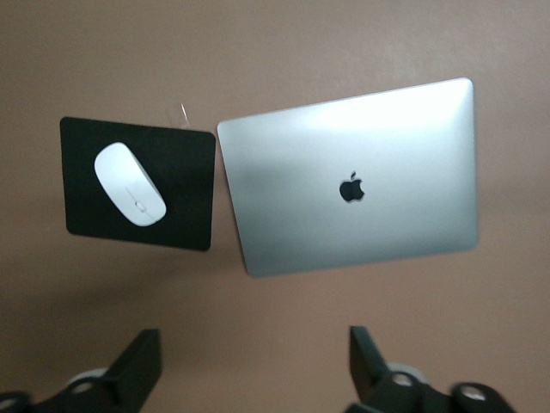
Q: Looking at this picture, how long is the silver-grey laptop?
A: 30.2 cm.
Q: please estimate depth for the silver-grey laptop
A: 41.5 cm.
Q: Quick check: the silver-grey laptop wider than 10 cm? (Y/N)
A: Y.
